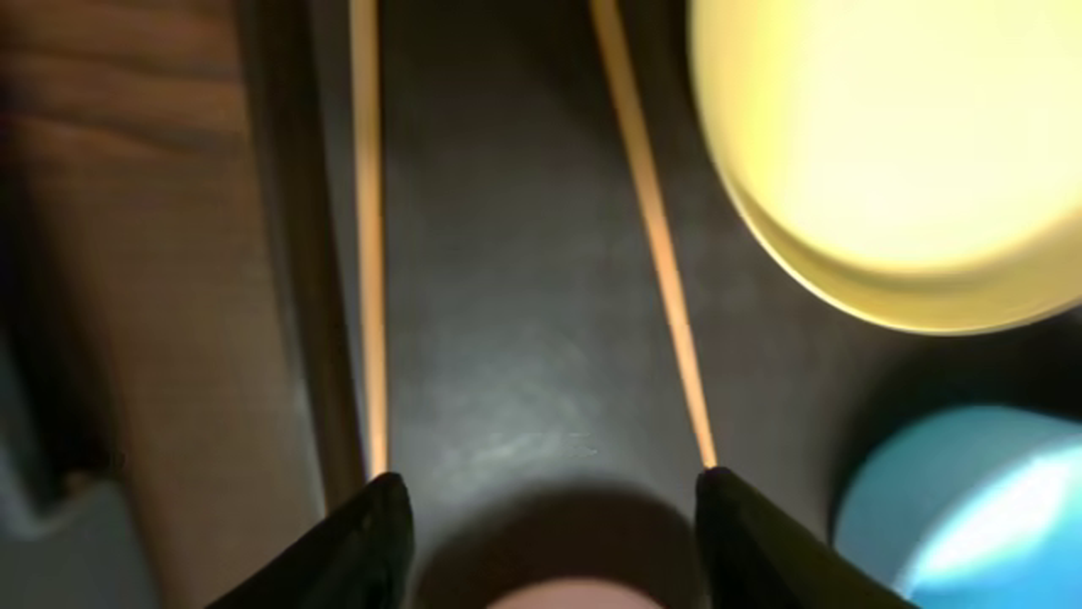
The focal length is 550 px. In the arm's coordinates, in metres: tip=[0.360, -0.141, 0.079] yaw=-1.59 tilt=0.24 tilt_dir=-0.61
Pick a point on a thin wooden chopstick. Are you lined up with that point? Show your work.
Thin wooden chopstick: at (666, 276)
Going straight down, the gripper lands at: (507, 345)
Error right in the image ≈ 0.050 m
Error up in the image ≈ 0.023 m
Image right, in the arm's axes = (cos(yaw), sin(yaw)) = (cos(-1.59), sin(-1.59)) = (-0.019, -1.000)
Image up, in the arm's axes = (-sin(yaw), cos(yaw)) = (1.000, -0.019)
Move = error right × image right + error up × image up = 0.050 × (-0.019, -1.000) + 0.023 × (1.000, -0.019) = (0.022, -0.050) m
New position = tip + move = (0.360, -0.141) + (0.022, -0.050) = (0.382, -0.191) m
Distance to move = √(0.022² + (-0.050)²) = 0.055 m
Lined up (within 0.02 m)? 0.055 ≥ 0.02, so no
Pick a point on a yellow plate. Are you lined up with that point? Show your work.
Yellow plate: at (891, 107)
Going straight down, the gripper lands at: (507, 345)
Error right in the image ≈ 0.115 m
Error up in the image ≈ 0.074 m
Image right, in the arm's axes = (cos(yaw), sin(yaw)) = (cos(-1.59), sin(-1.59)) = (-0.019, -1.000)
Image up, in the arm's axes = (-sin(yaw), cos(yaw)) = (1.000, -0.019)
Move = error right × image right + error up × image up = 0.115 × (-0.019, -1.000) + 0.074 × (1.000, -0.019) = (0.072, -0.116) m
New position = tip + move = (0.360, -0.141) + (0.072, -0.116) = (0.432, -0.257) m
Distance to move = √(0.072² + (-0.116)²) = 0.137 m
Lined up (within 0.02 m)? 0.137 ≥ 0.02, so no
